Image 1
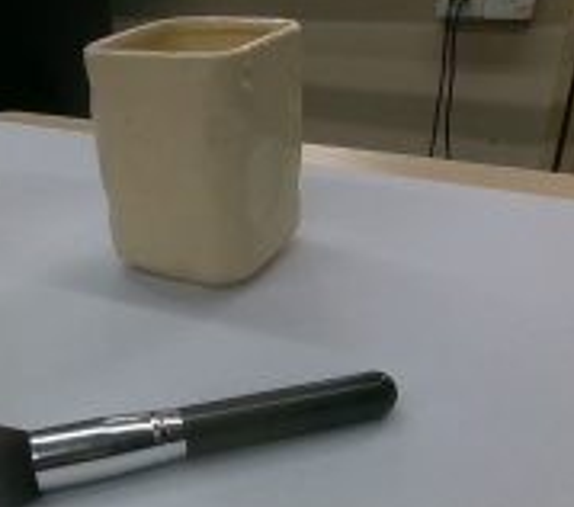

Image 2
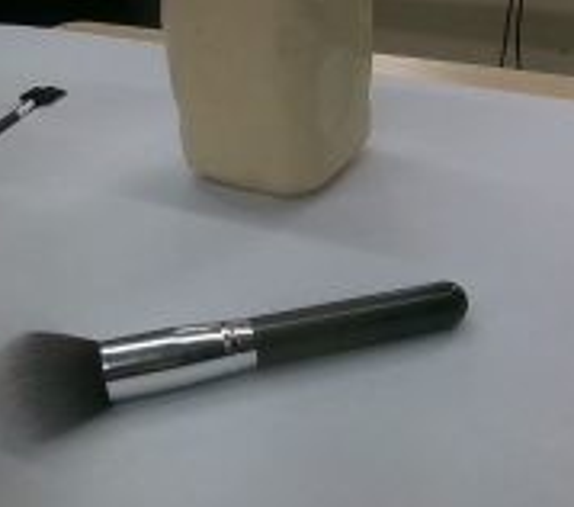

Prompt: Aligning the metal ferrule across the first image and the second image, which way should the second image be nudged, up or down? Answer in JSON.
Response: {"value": "down"}

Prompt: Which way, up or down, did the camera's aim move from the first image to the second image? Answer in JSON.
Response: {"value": "down"}

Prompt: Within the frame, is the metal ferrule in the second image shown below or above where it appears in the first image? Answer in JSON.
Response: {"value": "above"}

